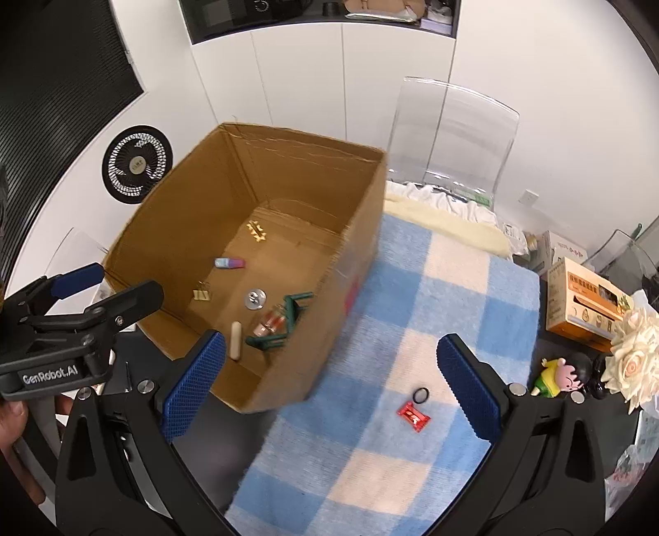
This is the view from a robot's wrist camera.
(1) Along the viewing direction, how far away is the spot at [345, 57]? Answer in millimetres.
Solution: 780 millimetres
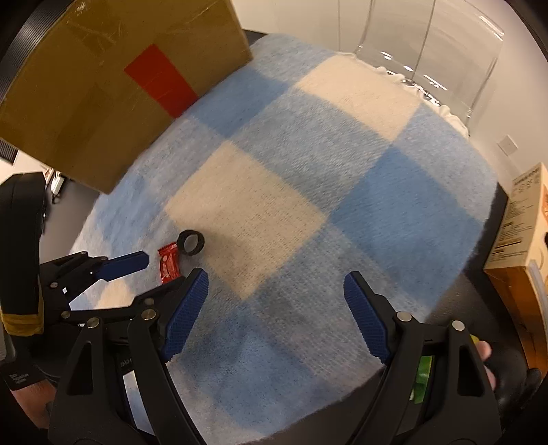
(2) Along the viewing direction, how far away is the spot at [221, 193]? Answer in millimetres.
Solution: 196 millimetres
